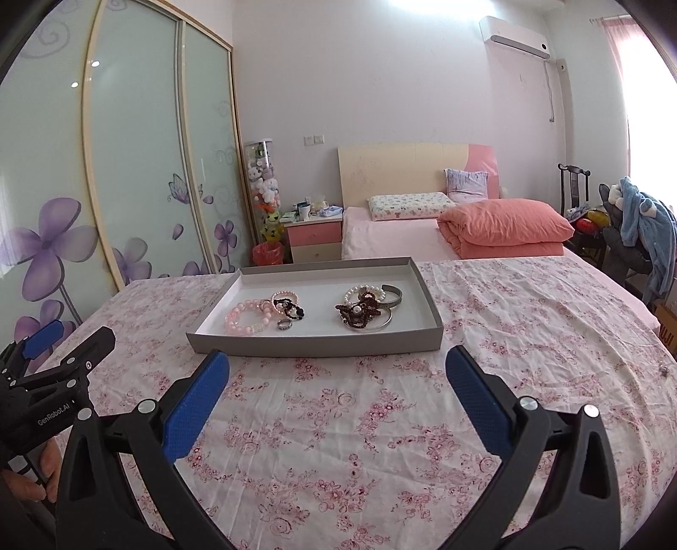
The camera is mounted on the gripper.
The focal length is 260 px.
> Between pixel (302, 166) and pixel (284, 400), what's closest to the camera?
The closer one is pixel (284, 400).
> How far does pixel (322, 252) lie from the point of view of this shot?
That's 2.11 m.
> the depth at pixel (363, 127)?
Estimated at 1.98 m.
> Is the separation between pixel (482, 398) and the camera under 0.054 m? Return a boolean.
false
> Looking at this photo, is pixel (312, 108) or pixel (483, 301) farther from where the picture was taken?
Pixel (312, 108) is farther.
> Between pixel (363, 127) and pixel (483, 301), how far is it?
Somewhere around 2.08 m.
